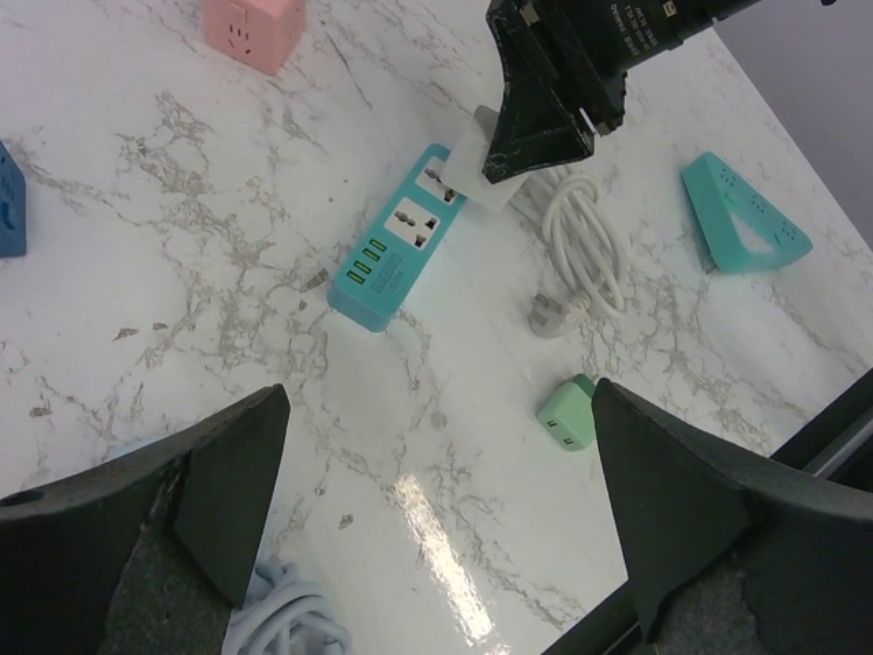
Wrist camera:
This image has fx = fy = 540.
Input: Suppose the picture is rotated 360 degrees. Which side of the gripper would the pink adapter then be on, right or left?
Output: left
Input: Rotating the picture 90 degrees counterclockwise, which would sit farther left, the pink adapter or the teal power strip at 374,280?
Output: the pink adapter
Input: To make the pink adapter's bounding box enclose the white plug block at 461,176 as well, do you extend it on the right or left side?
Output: right
